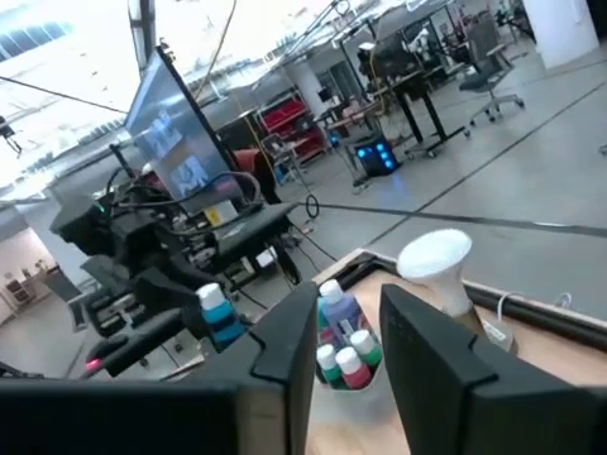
(1) What's the depth of the spot at pixel (171, 124) in this frame? Round it.
Solution: 1.2 m
(2) Which one is more in the foreground, the spot at pixel (225, 262) or the spot at pixel (565, 194)?
Solution: The spot at pixel (225, 262)
(3) When you look at this picture and think about how far things are from the camera, which would you say is nearer, the spot at pixel (574, 120) or the spot at pixel (52, 144)?
Solution: The spot at pixel (574, 120)
(4) Estimate the camera's range to the spot at pixel (205, 164). Round it.
Solution: 1.2 m
